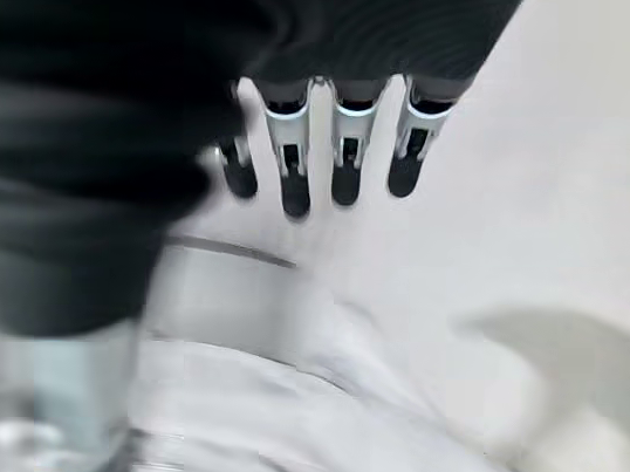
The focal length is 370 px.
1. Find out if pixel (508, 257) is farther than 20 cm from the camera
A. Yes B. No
A. Yes
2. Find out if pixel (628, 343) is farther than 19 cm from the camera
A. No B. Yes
B. Yes
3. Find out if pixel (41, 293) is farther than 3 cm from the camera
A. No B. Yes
B. Yes
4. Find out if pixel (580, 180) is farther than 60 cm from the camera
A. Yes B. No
B. No
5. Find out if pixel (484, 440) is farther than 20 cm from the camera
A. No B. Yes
B. Yes
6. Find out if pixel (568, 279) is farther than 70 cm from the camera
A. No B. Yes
A. No
